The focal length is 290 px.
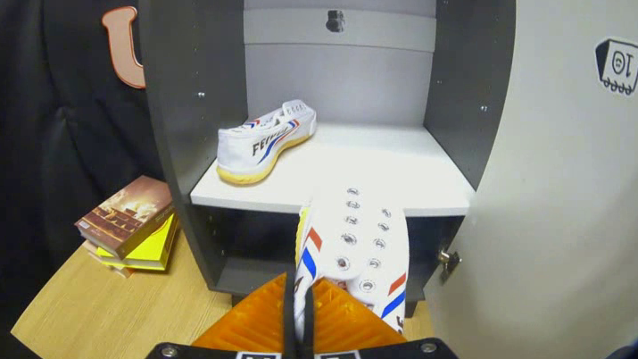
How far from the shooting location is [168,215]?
1.882 ft

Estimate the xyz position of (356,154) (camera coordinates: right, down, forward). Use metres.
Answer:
(0.053, -0.039, 0.406)

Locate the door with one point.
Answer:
(577, 179)

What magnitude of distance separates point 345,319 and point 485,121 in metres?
0.293

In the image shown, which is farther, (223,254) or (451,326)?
(223,254)

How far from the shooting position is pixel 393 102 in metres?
0.511

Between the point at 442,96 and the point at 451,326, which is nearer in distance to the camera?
the point at 451,326

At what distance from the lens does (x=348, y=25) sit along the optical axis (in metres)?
0.431

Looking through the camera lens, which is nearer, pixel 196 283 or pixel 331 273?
pixel 331 273

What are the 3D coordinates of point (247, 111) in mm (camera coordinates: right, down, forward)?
(-136, -149, 533)

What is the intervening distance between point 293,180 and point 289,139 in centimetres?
8.5

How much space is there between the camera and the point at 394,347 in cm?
7.5

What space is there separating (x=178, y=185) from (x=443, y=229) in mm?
346

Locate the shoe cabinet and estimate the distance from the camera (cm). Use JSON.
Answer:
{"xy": [186, 45], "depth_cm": 25.2}

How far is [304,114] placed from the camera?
0.417m

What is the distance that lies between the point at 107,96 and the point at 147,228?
50.6 centimetres

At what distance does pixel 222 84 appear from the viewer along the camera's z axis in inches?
14.80

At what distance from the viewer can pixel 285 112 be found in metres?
0.376

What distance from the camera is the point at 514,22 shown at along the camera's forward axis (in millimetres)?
194
